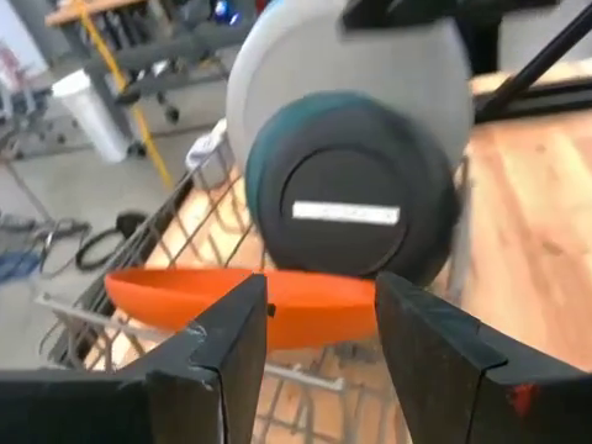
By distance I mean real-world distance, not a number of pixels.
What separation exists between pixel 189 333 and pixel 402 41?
0.37 meters

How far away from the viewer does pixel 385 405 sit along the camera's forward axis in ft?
1.11

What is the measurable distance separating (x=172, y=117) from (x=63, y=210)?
4.002 ft

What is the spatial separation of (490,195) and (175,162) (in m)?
2.45

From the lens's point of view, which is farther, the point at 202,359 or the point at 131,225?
the point at 131,225

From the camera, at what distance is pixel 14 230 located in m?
2.46

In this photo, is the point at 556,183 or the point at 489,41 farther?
the point at 489,41

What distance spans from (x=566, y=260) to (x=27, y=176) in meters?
3.67

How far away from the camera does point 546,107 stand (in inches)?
24.02

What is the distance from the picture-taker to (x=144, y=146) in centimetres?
293.6

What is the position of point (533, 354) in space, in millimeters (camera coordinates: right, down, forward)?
(39, 22, 66)

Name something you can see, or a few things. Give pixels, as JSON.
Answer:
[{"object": "orange plate", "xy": [315, 308]}]

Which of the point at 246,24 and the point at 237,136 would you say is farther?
the point at 246,24

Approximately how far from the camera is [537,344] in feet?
1.14

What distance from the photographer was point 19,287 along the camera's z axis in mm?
1959

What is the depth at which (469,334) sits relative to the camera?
7.2 cm

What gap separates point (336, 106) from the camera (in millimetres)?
374

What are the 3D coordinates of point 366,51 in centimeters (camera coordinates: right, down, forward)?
(6.7, -16.2, 38.1)
